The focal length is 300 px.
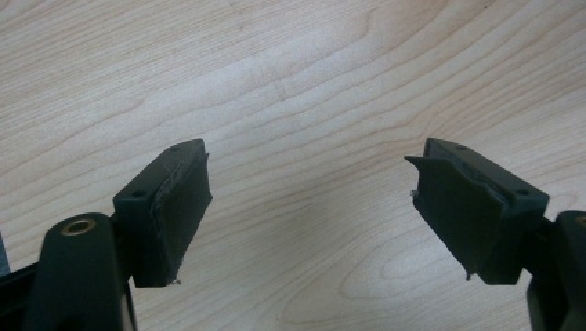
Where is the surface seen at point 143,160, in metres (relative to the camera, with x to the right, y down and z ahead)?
(-0.078, -0.003, 0.156)

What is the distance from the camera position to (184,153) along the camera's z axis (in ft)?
0.31

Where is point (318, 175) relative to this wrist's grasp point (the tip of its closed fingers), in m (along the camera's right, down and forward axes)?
(0.008, 0.010, 0.045)

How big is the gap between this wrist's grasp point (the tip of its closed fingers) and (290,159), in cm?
4.7

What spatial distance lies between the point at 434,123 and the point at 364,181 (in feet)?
0.16

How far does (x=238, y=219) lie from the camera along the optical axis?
0.15 meters

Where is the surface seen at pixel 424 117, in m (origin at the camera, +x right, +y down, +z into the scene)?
(0.069, -0.025, 0.156)

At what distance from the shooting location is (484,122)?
0.15 metres

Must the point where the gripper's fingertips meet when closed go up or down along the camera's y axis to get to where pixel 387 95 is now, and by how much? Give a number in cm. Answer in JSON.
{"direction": "up", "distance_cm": 3.2}

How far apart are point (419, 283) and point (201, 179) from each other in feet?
0.37

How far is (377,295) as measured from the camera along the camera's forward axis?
143mm

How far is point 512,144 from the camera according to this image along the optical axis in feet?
0.50

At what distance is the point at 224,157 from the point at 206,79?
45 millimetres

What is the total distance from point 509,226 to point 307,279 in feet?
0.31

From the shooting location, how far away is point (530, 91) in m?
0.16

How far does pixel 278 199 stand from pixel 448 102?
102 mm

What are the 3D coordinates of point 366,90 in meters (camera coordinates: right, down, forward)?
(0.039, -0.040, 0.159)

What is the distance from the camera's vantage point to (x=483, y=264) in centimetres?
7.8

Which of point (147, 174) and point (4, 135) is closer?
point (147, 174)

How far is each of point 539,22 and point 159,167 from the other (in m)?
0.21

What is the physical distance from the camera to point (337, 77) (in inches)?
6.31

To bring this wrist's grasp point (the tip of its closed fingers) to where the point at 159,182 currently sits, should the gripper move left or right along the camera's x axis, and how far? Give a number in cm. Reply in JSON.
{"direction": "left", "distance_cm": 3.9}

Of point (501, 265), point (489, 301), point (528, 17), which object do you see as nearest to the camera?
point (501, 265)

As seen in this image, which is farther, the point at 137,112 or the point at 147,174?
the point at 137,112

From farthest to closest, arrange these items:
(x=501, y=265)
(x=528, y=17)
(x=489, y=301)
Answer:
1. (x=528, y=17)
2. (x=489, y=301)
3. (x=501, y=265)

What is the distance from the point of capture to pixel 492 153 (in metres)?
0.15

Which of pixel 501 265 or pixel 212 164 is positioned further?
pixel 212 164
